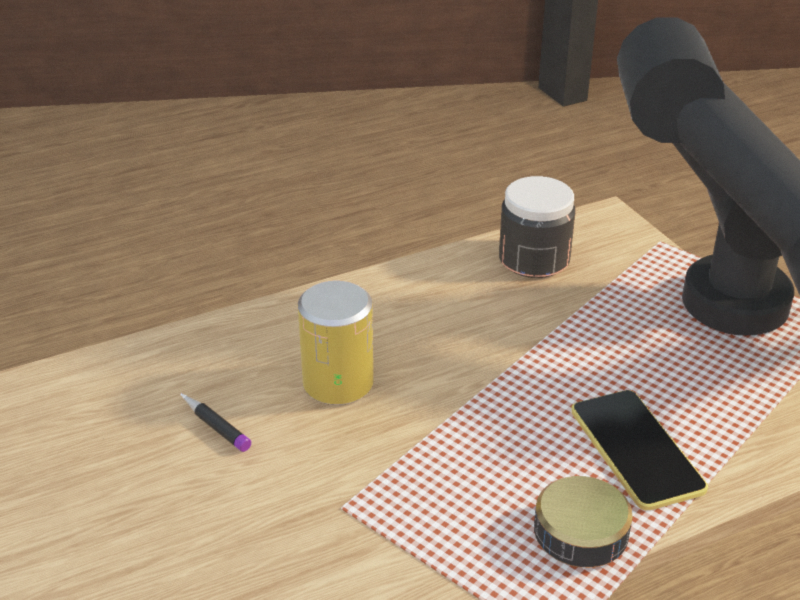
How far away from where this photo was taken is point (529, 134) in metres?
3.531

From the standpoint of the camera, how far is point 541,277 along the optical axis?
53.59 inches

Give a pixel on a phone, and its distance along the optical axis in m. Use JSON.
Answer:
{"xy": [639, 450], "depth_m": 1.116}

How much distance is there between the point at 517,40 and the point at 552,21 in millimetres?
170

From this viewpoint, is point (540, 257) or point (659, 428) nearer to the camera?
point (659, 428)

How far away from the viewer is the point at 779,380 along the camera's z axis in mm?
1212

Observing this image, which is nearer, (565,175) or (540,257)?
(540,257)

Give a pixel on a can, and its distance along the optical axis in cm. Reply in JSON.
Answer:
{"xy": [582, 521], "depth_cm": 100.7}

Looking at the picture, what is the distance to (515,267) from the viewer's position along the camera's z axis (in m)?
1.358

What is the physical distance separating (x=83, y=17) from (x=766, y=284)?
9.102 ft

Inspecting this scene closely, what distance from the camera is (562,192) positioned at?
133.8 centimetres

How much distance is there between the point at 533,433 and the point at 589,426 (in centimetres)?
5.6

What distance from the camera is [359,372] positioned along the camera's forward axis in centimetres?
116.3

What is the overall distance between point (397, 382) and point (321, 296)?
0.438ft

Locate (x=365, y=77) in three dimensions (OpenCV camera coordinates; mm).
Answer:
(-112, -723, 3749)

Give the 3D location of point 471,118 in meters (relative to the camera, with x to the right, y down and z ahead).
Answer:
(0.224, -0.569, 3.615)

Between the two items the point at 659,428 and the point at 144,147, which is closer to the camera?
the point at 659,428

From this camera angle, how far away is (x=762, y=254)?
1.216m

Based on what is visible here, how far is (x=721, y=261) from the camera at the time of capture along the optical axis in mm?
1261
